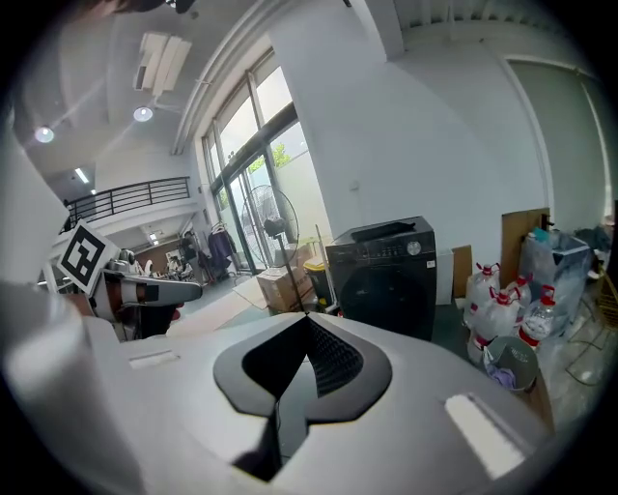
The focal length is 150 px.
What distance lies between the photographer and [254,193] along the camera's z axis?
268.3 cm

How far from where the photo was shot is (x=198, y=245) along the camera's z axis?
3.655 m

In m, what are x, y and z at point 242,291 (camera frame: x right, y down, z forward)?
(-1.308, 0.946, 2.648)

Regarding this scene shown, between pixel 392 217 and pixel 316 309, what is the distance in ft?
4.129

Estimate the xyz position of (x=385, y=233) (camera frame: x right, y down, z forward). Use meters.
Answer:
(0.393, -0.051, 0.705)

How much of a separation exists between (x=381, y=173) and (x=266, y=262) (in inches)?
104.15

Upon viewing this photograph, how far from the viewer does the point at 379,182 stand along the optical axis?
122.0cm

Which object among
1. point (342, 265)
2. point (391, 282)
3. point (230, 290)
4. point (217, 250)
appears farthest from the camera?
point (217, 250)

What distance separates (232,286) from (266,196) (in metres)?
2.165

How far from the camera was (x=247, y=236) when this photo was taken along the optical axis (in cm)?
317.2

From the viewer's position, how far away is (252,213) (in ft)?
9.316

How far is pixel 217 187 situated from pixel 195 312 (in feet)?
10.037

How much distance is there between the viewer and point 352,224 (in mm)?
1492

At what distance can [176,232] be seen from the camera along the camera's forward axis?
3.997 meters

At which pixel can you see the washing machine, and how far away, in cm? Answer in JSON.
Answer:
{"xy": [386, 276], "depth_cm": 70.2}

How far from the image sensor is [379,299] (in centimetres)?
76.4

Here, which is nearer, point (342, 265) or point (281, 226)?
point (342, 265)

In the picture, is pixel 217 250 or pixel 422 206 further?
pixel 217 250
